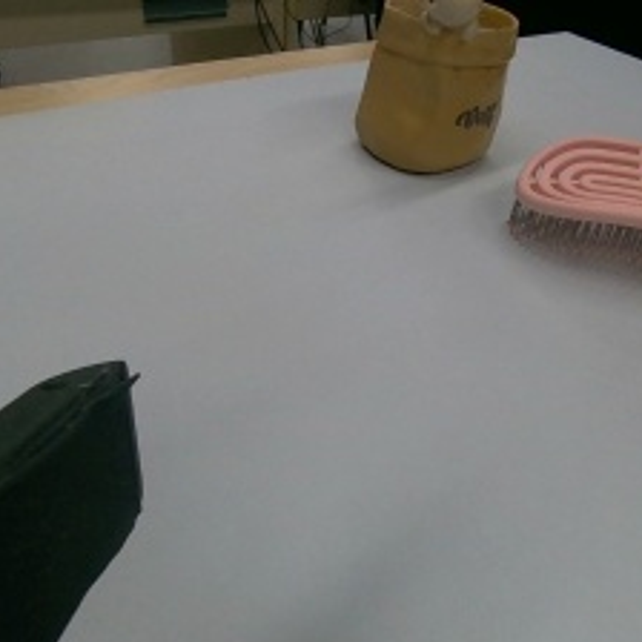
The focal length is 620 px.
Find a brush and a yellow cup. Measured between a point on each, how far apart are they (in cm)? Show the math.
Brush: at (623, 202), depth ~ 28.7 cm
Yellow cup: at (428, 107), depth ~ 32.7 cm
Gap across the image ~ 10.5 cm
Depth gap = 32.7 - 28.7 = 4.0 cm
Distance = sqrt(gap across the image**2 + depth gap**2) = sqrt(10.5**2 + 4.0**2) = 11.2 cm
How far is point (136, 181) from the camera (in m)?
0.31
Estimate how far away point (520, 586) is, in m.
0.17
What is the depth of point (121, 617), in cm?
14.8
